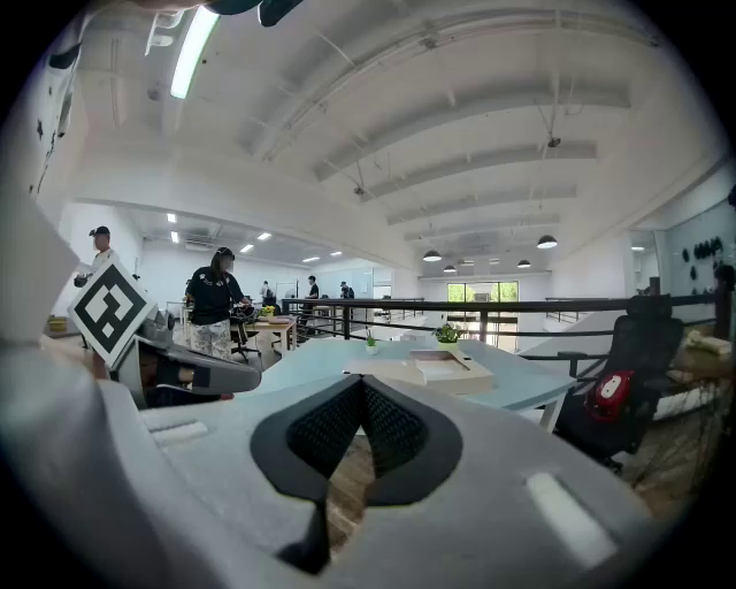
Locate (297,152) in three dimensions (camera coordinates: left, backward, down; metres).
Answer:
(1.217, -2.590, -2.578)

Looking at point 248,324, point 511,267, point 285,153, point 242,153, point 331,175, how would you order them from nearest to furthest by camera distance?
point 248,324
point 242,153
point 285,153
point 331,175
point 511,267

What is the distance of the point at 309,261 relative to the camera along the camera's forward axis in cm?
619.9

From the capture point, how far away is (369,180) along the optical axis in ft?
11.898

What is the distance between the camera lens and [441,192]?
3872 mm

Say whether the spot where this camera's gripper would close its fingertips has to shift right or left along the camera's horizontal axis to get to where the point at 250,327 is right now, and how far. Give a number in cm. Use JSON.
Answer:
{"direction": "left", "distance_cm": 120.4}

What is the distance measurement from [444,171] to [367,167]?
64.08 inches

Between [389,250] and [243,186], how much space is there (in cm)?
442.0

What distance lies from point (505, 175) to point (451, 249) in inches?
143.91

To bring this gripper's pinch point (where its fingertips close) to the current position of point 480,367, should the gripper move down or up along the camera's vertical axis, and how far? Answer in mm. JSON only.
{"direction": "down", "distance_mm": 221}

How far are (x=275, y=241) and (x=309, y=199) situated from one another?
305.5 centimetres

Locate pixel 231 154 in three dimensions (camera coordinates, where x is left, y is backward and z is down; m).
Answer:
(2.093, -1.939, -2.195)

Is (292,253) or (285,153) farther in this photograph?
(292,253)

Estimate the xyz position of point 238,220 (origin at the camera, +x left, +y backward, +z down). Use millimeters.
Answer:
(1968, -2299, -1144)

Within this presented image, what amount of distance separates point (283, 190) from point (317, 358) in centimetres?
335.3

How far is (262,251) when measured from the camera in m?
5.831

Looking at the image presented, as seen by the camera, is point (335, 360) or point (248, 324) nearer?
point (335, 360)

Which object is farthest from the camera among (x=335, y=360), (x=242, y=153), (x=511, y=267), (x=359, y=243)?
(x=511, y=267)

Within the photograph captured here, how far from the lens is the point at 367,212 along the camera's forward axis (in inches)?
190.80

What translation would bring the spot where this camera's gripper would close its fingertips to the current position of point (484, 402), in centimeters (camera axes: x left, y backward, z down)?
(-37.5, -31.2, 27.9)

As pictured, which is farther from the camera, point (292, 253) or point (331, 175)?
point (292, 253)

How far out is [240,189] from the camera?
2280 millimetres

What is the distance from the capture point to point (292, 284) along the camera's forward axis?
6.197 meters

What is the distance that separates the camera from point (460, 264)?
614.6cm

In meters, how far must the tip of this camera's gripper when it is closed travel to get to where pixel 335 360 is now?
0.752

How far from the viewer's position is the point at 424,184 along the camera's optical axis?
3.653 metres

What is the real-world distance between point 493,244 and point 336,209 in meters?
5.630
